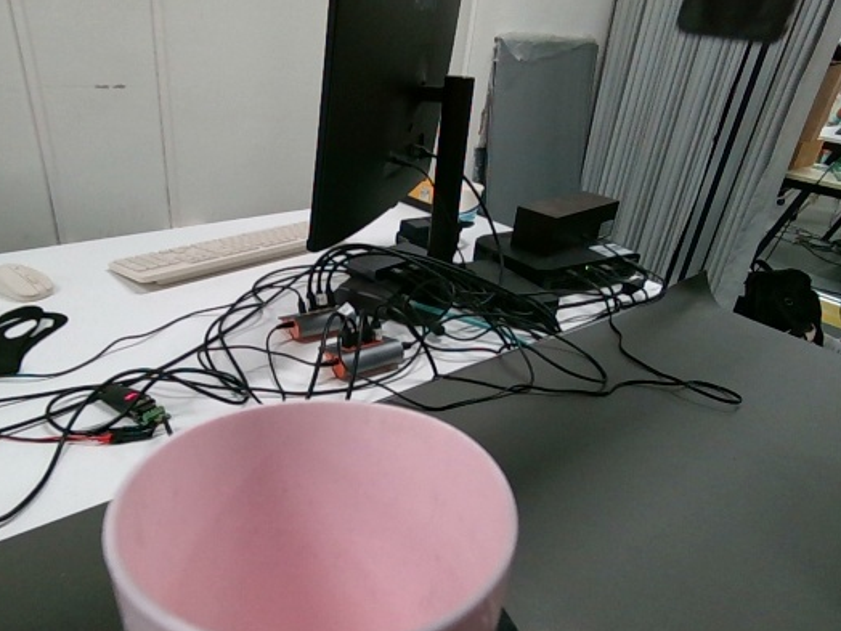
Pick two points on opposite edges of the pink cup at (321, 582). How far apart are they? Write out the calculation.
Real span ~ 6.2 cm
Opposite edges: (113, 582), (504, 582)
Span in the image = 504 - 113 = 391 px
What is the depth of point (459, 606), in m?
0.093
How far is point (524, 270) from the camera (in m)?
1.043
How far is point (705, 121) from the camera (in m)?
1.981
